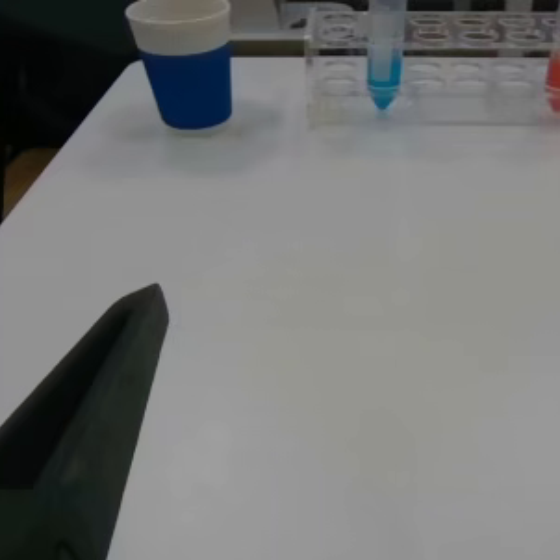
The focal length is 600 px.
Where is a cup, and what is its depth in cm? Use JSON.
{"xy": [180, 28], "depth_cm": 42.9}
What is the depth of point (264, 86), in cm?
56.7
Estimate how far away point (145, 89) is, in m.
0.558
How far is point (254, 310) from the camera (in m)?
0.337
